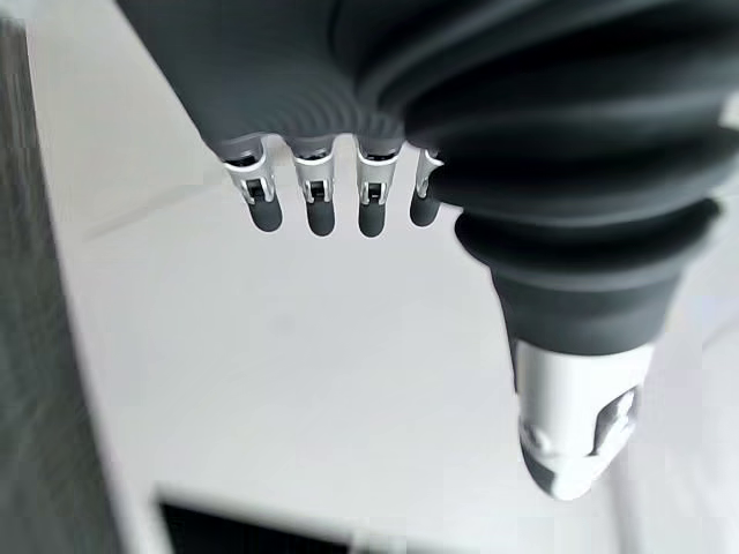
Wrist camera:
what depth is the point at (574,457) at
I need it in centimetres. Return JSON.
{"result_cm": 7.4}
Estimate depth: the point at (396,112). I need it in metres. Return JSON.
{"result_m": 0.062}
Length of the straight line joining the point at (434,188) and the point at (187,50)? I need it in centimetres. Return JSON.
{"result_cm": 4.7}
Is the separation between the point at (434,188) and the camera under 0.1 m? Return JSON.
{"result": true}
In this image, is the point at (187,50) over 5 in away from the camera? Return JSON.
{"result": false}
